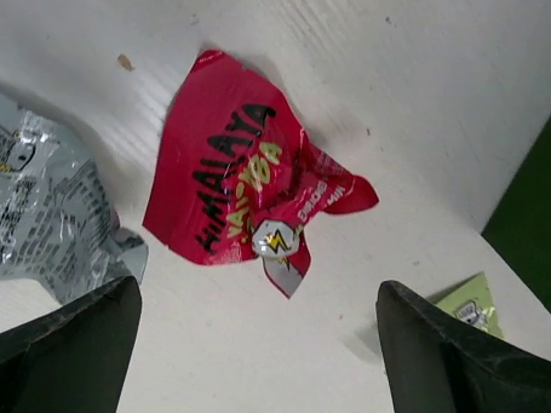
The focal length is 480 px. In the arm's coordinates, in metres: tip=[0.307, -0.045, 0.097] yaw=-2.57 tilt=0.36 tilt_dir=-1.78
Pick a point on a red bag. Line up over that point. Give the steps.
Red bag: at (242, 179)
Going straight down, the gripper lands at: (225, 199)
Error right in the image ≈ 0.007 m
Error up in the image ≈ 0.009 m
Image right, in the arm's axes = (cos(yaw), sin(yaw)) = (cos(-2.57), sin(-2.57)) = (-0.841, -0.541)
Image up, in the arm's axes = (-sin(yaw), cos(yaw)) = (0.541, -0.841)
Move = error right · image right + error up · image up = 0.007 · (-0.841, -0.541) + 0.009 · (0.541, -0.841) = (-0.001, -0.011) m
Target = tip + move = (0.307, -0.045) + (-0.001, -0.011) = (0.306, -0.056) m
Length of the move = √((-0.001)² + (-0.011)²) = 0.011 m
Already lined up (within 0.02 m)? 0.011 < 0.02, so yes
